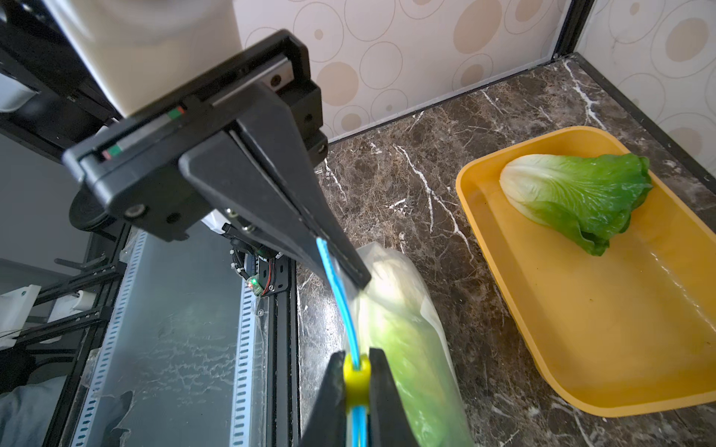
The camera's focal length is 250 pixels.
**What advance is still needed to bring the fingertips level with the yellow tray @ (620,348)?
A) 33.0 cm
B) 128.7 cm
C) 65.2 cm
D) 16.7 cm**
D) 16.7 cm

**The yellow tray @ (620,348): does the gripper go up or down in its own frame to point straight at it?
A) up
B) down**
B) down

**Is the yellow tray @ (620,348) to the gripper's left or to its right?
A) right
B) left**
A) right

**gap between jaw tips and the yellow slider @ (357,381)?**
1.8 cm

